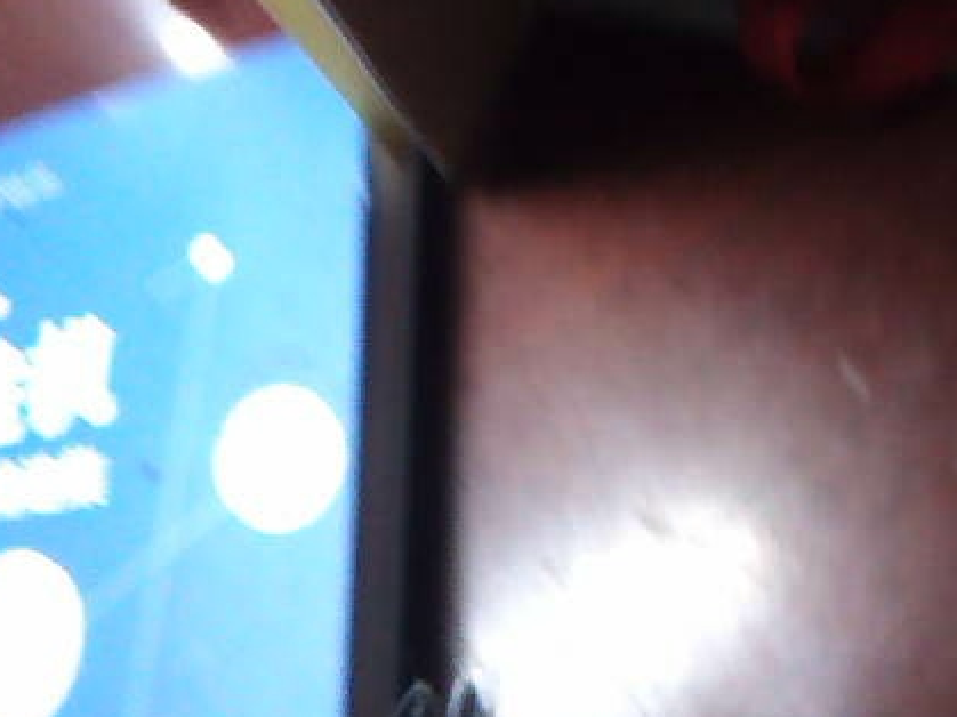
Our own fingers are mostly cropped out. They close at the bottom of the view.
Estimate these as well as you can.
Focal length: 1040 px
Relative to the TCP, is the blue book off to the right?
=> Nope
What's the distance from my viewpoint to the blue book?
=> 186 millimeters.
